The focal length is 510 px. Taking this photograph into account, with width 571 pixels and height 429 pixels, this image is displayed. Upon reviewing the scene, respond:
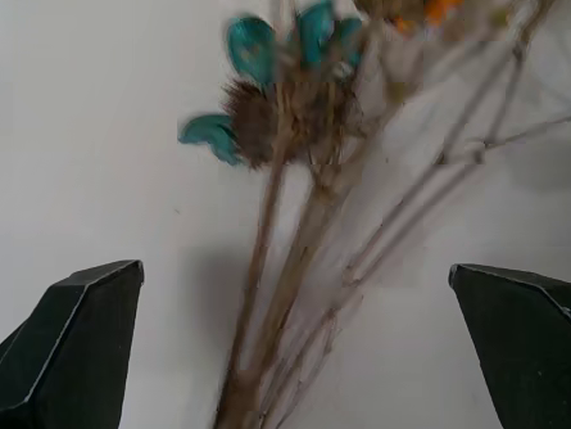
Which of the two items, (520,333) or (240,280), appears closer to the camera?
(520,333)

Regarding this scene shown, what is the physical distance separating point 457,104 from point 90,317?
0.117m

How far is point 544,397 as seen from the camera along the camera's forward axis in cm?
7.8

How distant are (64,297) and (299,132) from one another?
80 mm

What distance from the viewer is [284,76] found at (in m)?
0.123

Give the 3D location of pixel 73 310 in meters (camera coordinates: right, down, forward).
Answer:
(-0.030, 0.013, 0.069)

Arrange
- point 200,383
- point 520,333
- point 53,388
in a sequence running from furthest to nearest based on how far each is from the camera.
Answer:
point 200,383
point 520,333
point 53,388

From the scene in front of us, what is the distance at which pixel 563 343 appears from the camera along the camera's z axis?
0.074 metres

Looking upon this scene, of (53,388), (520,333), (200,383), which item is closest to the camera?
(53,388)

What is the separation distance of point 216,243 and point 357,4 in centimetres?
7.3

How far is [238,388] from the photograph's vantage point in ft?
0.414

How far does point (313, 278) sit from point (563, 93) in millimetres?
89

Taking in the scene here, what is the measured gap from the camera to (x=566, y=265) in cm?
14.1

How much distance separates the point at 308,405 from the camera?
0.412ft

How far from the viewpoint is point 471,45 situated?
0.150 meters

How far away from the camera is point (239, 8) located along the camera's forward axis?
0.490 ft

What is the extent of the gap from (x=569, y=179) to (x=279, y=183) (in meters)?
0.081

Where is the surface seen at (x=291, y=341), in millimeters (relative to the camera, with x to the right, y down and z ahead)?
(2, 33, 130)

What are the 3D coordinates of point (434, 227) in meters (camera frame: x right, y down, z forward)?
(0.040, 0.004, 0.140)

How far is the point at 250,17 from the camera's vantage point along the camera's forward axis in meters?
0.129

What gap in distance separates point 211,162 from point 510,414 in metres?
0.092

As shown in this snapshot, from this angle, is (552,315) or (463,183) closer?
(552,315)

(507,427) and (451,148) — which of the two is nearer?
(507,427)
